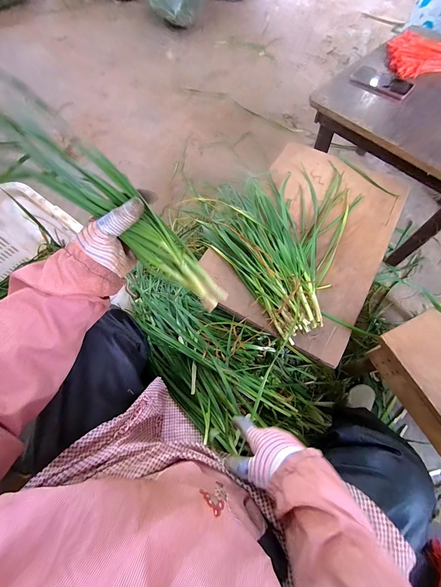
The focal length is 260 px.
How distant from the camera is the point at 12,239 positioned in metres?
0.762

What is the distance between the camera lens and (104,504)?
225 mm

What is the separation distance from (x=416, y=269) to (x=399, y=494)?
87.9 cm

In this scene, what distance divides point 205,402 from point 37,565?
0.341 meters

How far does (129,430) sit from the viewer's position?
0.403 meters

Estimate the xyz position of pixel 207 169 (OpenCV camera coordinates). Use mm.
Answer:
(-62, -568, 1182)

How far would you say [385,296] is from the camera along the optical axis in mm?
927

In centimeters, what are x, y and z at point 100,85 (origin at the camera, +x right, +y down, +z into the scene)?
(-69.9, -121.4, 151.0)

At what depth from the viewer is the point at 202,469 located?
360 millimetres

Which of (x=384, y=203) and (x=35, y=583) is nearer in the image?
(x=35, y=583)

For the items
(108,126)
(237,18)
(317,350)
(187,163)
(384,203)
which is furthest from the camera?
(237,18)

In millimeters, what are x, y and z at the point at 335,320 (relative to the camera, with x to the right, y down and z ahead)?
(225, 53, 509)

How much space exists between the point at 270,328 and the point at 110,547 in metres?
0.377

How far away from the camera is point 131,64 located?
63.94 inches

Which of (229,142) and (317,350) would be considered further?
(229,142)

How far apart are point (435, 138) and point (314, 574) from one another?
2.983ft

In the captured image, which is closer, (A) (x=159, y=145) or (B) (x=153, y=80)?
(A) (x=159, y=145)

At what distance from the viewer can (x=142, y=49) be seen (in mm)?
1704

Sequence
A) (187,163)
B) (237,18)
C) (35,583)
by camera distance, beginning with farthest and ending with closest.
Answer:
(237,18), (187,163), (35,583)

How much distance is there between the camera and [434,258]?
0.968m

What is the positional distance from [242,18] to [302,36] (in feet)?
1.546

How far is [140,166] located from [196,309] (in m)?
0.877

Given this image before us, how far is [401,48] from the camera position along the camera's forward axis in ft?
2.607
